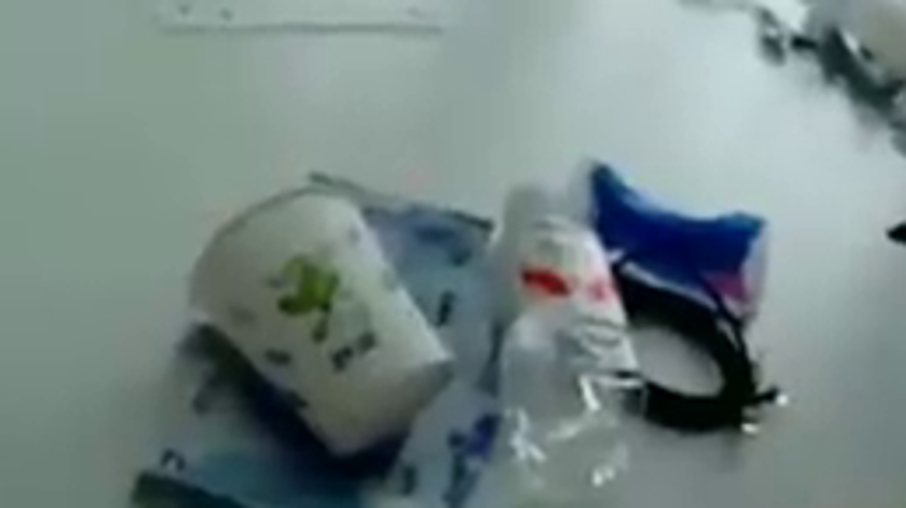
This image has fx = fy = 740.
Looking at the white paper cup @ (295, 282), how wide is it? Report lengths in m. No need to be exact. 0.06 m
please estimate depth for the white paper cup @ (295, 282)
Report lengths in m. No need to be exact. 0.25 m
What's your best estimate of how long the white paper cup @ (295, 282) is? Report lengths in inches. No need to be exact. 4 in
